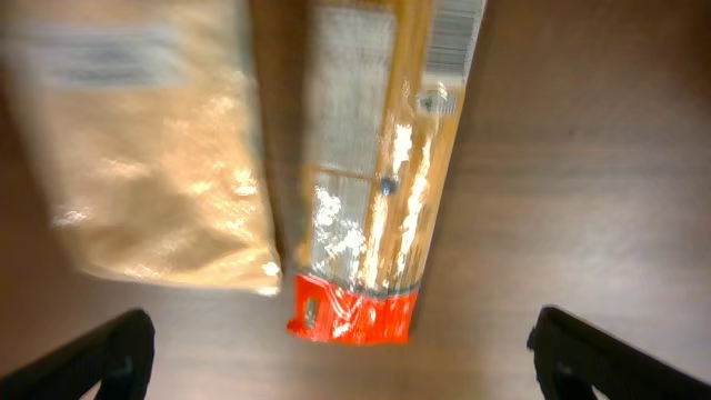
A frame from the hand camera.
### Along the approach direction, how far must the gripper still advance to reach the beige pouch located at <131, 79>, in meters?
0.155 meters

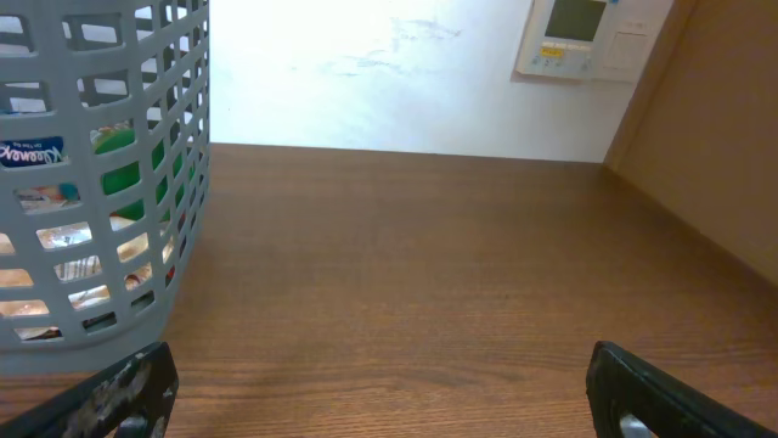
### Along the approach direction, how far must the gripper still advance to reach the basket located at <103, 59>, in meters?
0.107 meters

